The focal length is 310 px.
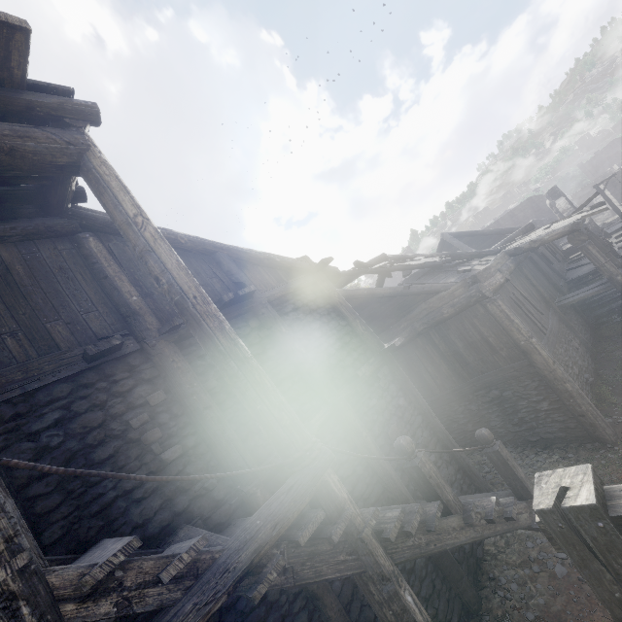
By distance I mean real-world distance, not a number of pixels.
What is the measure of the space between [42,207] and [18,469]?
166 inches

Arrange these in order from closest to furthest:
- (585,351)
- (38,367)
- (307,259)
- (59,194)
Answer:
(38,367), (59,194), (307,259), (585,351)

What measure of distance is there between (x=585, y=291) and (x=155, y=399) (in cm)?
1513

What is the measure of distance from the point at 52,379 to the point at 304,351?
433 cm

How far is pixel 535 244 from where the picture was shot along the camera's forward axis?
40.1 feet

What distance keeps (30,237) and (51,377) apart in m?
2.48

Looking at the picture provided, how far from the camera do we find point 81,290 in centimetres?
520

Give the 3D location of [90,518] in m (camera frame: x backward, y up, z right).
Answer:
(-3.84, -2.56, -2.72)

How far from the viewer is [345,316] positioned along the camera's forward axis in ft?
28.0

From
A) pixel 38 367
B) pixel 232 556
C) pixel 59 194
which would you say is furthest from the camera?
pixel 59 194

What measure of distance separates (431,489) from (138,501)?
3981 mm

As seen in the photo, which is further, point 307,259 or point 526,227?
point 526,227

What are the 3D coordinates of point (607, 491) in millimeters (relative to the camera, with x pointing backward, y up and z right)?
(-1572, -911, 1501)

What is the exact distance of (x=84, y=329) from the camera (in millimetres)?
4914

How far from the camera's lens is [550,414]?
8852 millimetres

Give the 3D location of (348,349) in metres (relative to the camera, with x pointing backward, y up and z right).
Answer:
(-8.01, -0.99, 0.96)

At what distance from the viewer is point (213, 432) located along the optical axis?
16.6 ft

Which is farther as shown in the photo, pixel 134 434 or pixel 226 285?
pixel 226 285

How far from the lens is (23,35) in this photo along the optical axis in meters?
3.15

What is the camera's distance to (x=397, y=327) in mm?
11617

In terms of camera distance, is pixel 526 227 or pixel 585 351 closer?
pixel 585 351

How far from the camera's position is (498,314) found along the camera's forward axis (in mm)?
9070

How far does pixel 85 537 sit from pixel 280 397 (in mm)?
2912
